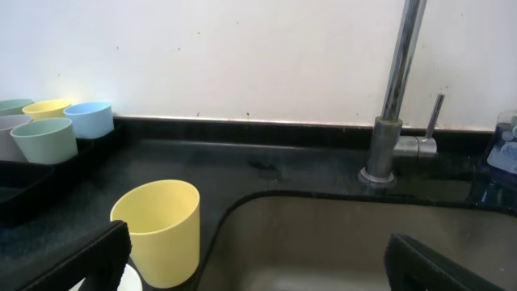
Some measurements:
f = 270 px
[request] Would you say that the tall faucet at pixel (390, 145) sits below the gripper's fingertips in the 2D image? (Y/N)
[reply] N.
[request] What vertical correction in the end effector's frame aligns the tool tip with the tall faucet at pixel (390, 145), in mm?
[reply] Go 98 mm down.
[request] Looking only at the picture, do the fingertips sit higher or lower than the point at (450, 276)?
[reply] The fingertips are higher in the picture.
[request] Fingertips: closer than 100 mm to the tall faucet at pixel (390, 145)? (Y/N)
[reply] N
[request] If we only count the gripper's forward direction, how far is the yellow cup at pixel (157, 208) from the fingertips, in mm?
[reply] 140 mm forward.
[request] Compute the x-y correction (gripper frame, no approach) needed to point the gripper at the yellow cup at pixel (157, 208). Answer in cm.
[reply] Move 10.7 cm to the left and 10.9 cm down.
